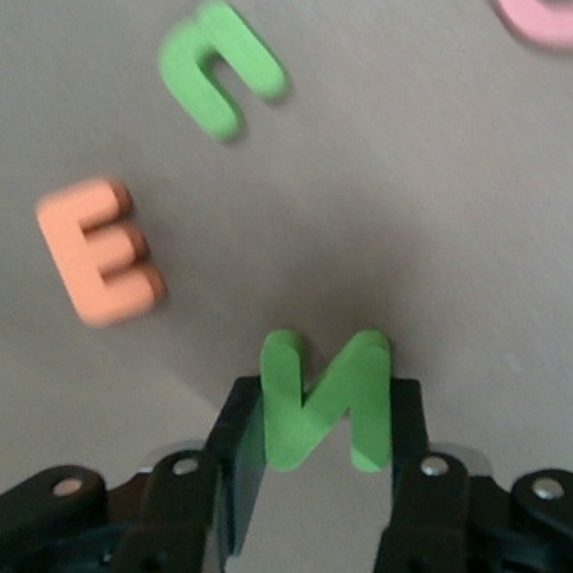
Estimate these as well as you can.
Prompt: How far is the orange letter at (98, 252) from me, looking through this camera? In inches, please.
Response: around 6.1 in

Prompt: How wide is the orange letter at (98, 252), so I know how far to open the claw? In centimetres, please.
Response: around 2.1 cm

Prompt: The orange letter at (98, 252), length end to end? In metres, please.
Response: around 0.034 m

